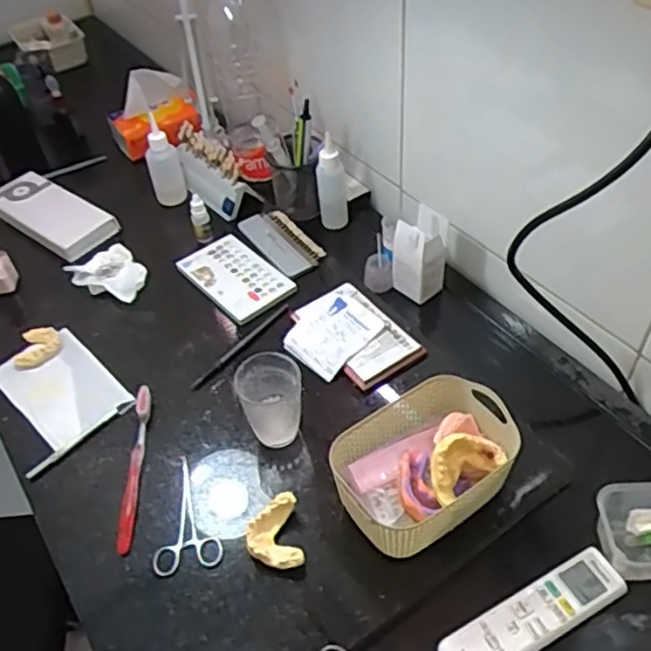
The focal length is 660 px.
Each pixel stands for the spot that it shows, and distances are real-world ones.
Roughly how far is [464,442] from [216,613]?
0.274m

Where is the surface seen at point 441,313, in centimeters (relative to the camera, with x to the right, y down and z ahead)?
(15.6, -1.6, 89.7)

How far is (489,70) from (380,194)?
0.248 meters

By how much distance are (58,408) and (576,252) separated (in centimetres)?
61.5

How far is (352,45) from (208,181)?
0.321 m

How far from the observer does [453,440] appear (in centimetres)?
60.4

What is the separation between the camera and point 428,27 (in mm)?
914

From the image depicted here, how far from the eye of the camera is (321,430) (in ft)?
2.504

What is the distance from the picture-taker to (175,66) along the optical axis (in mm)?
1607

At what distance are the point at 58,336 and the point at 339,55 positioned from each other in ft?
2.014

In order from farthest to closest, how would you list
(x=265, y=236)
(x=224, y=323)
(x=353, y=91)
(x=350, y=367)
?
(x=353, y=91) > (x=265, y=236) > (x=224, y=323) > (x=350, y=367)

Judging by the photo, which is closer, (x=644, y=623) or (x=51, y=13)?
(x=644, y=623)

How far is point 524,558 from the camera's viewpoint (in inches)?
24.29

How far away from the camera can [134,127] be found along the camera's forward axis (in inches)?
51.07

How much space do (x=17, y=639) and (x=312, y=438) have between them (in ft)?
2.198

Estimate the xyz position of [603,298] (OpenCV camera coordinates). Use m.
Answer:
(0.298, -0.029, 0.711)

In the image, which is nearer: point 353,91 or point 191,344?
point 191,344

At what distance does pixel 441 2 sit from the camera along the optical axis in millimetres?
883

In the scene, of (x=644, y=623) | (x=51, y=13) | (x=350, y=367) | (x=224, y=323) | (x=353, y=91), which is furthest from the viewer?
(x=51, y=13)

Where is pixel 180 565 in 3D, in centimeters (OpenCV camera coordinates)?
(-13.9, 23.0, 63.5)

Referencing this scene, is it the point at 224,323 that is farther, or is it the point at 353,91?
the point at 353,91

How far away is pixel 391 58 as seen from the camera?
1.065 metres

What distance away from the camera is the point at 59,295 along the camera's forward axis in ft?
3.151
